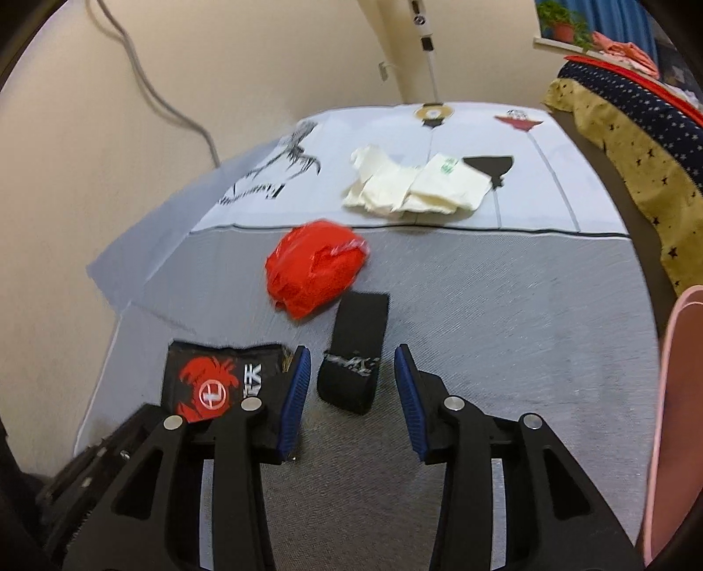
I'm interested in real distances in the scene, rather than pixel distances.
- How long would a straight line from the spot at 197,323 to the spot at 143,347 be?
- around 75 millimeters
- Tell me which of the spot at 469,269 and the spot at 527,106 is more distant from the lens.
- the spot at 527,106
- Work out how far the spot at 143,347 is from the camera's viewpoint.
- around 197 millimeters
- I'd like the distance from the camera to the spot at 369,413.
- around 124 millimeters
- At what distance from the camera does the spot at 560,211 appear?
- around 162 millimeters
- From this vantage point, how far off is the spot at 197,323?
- around 197 millimeters
